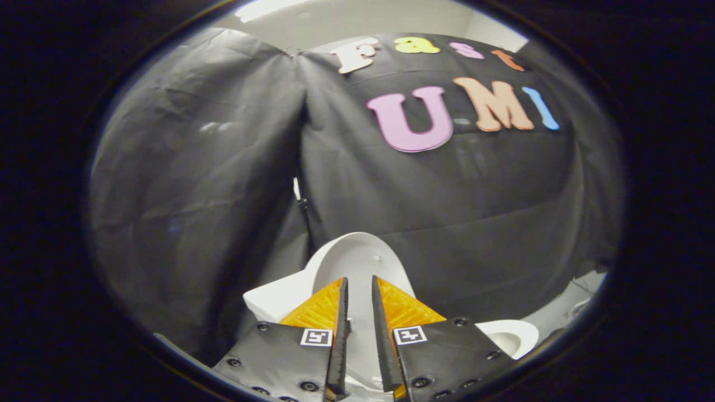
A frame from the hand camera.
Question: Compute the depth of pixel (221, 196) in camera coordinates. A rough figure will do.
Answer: Estimated at 34 cm.

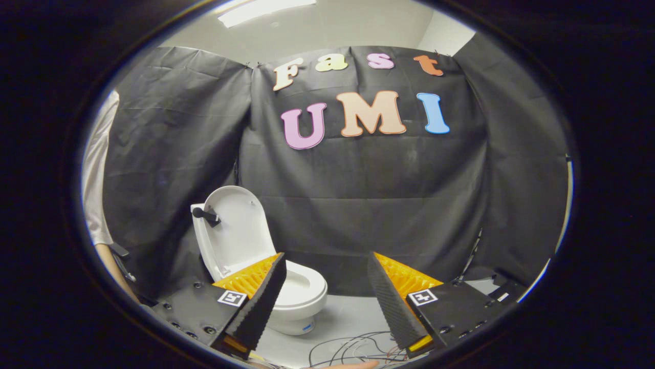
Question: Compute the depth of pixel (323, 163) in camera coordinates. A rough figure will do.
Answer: Estimated at 88 cm.

